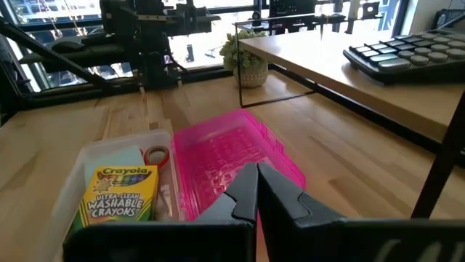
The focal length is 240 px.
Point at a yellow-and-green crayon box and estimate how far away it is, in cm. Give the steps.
Pixel: (120, 195)
Endpoints: (82, 199), (155, 197)
Apparent size = √((155 − 82)² + (199 − 197)²) = 73 px
Actual size ≈ 7.6 cm
Depth = focal length × actual size ÷ apparent size = 240 × 7.6 ÷ 73 = 25.0 cm
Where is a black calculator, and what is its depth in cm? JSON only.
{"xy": [420, 57], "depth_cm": 21.1}
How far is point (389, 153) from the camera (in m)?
0.372
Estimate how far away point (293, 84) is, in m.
0.679
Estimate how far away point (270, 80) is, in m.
0.718
